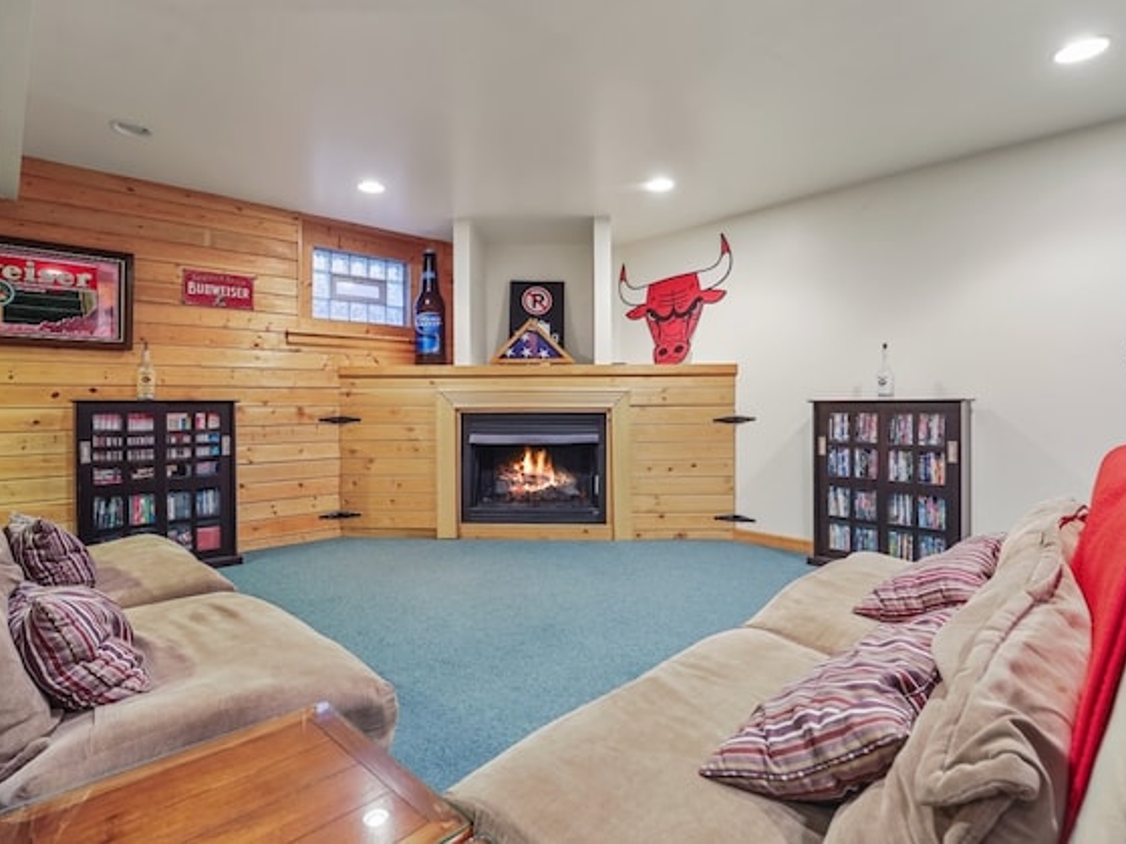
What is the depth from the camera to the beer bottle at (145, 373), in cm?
377.1
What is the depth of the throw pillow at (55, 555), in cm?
190.7
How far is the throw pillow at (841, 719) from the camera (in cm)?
91.9
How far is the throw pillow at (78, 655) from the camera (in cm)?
122.9
